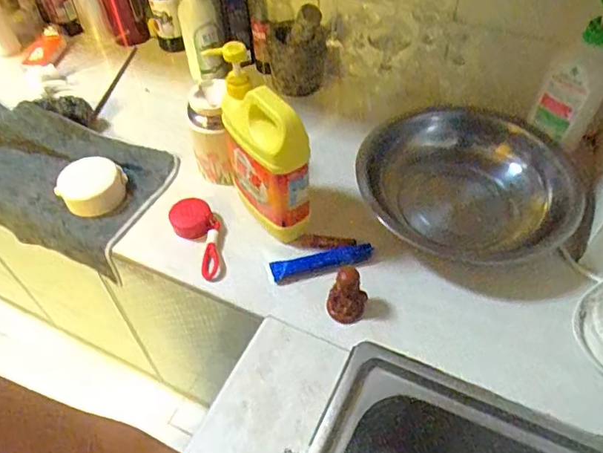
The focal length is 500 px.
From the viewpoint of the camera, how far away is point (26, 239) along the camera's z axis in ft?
2.719

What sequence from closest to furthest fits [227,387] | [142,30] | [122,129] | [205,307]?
1. [227,387]
2. [205,307]
3. [122,129]
4. [142,30]

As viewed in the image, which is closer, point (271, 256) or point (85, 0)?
point (271, 256)

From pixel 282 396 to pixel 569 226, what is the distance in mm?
438

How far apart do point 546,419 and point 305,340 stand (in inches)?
11.43

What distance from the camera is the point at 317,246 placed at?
0.742 m

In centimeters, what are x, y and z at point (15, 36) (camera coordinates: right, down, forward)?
(-55.7, -36.9, 98.2)

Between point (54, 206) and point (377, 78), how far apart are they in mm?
569

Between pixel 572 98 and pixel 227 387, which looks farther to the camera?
pixel 572 98

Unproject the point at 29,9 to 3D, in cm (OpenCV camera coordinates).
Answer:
(-60.0, -47.8, 111.1)

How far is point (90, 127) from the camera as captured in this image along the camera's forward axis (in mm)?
862

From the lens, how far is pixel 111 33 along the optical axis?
3.532 feet

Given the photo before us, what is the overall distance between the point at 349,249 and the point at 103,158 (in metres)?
0.413

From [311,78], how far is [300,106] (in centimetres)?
6.5

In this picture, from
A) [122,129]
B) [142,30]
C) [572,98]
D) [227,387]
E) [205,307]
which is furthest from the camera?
[142,30]

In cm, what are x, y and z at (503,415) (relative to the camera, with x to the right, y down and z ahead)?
(23.3, 21.7, 58.1)

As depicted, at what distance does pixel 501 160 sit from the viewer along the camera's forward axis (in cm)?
75.7

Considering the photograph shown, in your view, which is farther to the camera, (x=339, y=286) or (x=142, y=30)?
(x=142, y=30)

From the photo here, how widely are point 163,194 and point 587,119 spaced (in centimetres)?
64.5

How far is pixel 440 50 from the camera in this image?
0.869 metres

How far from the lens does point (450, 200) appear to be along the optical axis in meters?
0.790

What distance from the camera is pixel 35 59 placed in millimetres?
972

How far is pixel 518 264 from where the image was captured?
670 mm
